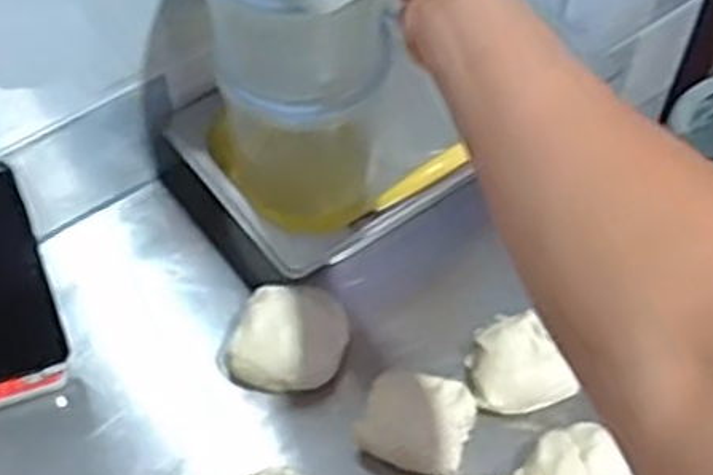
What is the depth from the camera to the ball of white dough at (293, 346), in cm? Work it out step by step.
Opposite edges: (224, 339), (350, 339)
True size across the line of sight ≈ 8.3 cm
Size in pixels = 350 - 224 = 126 px
Focal length ≈ 1010 px
Distance = focal length · true size / size in pixels = 1010 · 8.3 / 126 = 66.5 cm
